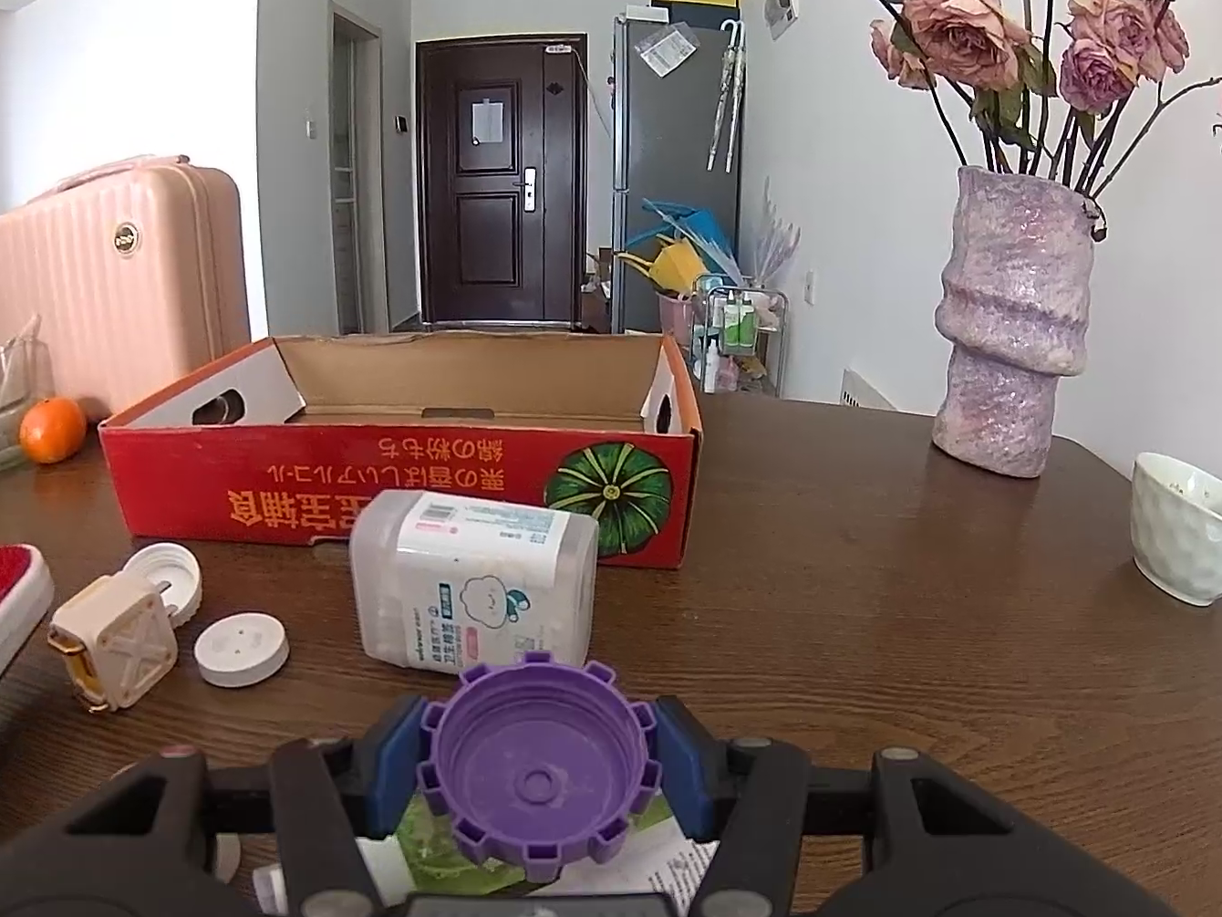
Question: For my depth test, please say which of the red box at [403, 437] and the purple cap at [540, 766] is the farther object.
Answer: The red box lies farther out.

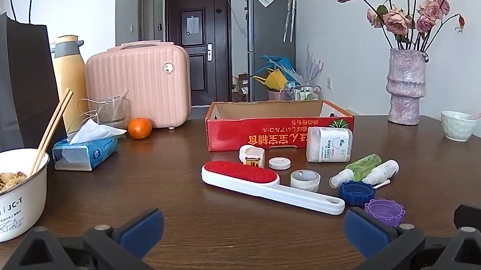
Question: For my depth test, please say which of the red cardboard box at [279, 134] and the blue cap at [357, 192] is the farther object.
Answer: The red cardboard box lies farther out.

